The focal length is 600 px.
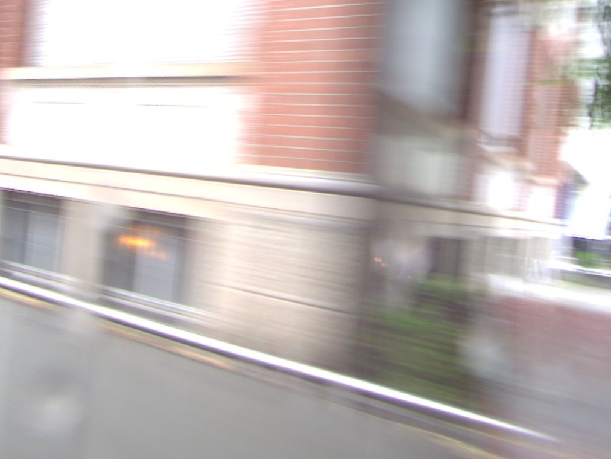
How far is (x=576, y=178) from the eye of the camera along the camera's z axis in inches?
938

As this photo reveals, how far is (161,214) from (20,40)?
295cm

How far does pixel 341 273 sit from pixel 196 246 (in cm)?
162

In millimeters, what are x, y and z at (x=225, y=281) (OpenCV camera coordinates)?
(-611, 382, 4556)

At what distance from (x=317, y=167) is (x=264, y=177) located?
430 mm

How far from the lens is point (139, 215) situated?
552cm

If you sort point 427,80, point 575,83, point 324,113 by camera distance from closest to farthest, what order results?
point 575,83, point 324,113, point 427,80

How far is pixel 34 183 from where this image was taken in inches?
233

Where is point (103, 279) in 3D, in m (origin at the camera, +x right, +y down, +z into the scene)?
(-1.93, 0.46, 5.66)

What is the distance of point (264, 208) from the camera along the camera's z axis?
4.41 m

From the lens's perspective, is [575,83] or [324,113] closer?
[575,83]

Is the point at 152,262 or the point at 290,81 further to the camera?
the point at 152,262

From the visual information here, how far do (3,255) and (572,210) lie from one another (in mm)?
24079

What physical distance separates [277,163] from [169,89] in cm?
150

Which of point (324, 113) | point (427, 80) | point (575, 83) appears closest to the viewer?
point (575, 83)

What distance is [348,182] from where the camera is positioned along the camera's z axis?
4203 millimetres

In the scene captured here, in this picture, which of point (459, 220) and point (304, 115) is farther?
point (459, 220)

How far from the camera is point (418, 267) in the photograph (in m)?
6.21

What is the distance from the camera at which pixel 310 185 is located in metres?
4.22

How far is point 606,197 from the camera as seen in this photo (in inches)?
987

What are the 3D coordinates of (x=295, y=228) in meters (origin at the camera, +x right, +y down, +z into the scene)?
(-0.07, -0.01, 4.22)

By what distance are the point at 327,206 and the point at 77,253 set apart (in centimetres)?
276

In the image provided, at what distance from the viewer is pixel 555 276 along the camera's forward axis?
13.9 m
